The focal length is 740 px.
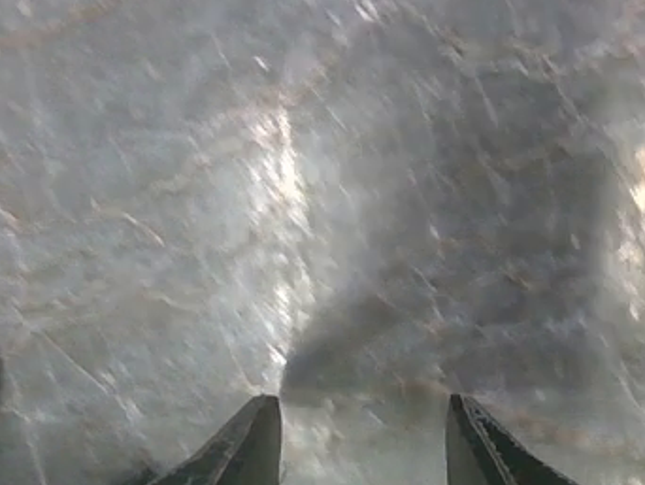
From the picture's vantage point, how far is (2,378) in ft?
0.572

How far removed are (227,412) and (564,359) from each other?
73 mm

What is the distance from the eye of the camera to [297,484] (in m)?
0.162

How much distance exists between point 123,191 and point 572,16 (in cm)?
9.2

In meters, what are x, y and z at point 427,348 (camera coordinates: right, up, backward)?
(0.021, -0.021, -0.147)

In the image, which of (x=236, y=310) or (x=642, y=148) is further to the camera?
(x=236, y=310)

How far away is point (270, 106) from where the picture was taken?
0.144m

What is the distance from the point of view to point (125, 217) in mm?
157

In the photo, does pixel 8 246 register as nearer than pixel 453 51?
No

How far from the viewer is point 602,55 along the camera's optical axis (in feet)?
0.416

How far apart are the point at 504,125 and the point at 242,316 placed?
6.5 cm

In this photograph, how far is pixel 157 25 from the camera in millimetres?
145

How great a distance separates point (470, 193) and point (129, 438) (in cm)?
9.6

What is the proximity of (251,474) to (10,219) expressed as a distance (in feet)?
0.287

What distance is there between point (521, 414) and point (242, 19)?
0.306ft

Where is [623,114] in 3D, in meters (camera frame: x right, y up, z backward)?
(0.053, 0.022, -0.128)

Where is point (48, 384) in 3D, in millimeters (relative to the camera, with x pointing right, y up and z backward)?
(-63, -33, -172)

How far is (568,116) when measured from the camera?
13.0 cm

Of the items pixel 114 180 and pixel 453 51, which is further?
pixel 114 180

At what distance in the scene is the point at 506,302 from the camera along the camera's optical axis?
141 millimetres

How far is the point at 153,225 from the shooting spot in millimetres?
156
